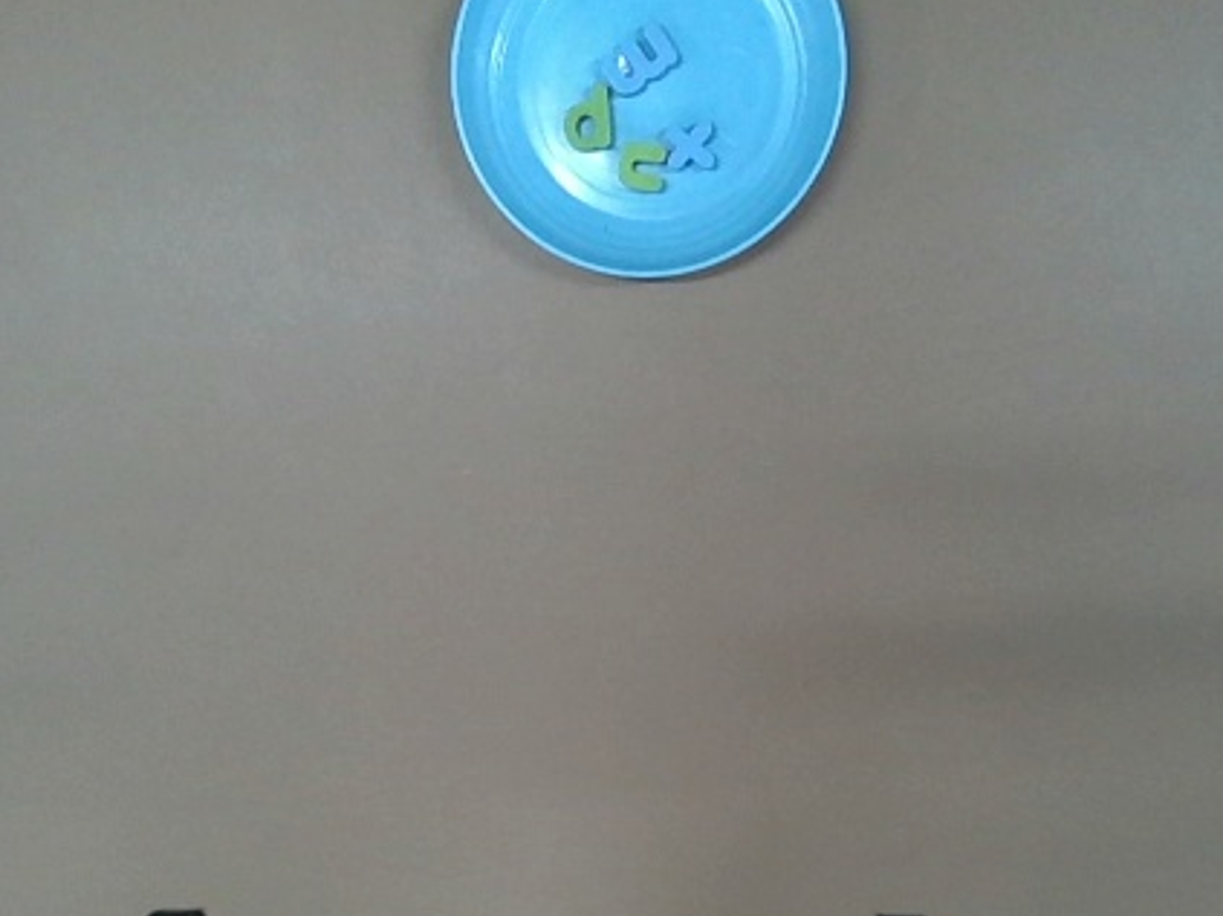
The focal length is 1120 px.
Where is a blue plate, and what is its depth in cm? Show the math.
Pixel: (649, 39)
Endpoints: (452, 69), (845, 69)
Span in the image = 845 - 452 = 393 px
Actual span ≈ 20.0 cm
Depth = focal length × actual span / span in the image = 1120 × 20.0 / 393 = 57.0 cm
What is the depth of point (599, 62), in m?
0.58
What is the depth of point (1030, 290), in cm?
59.6
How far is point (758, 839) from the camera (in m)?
0.67
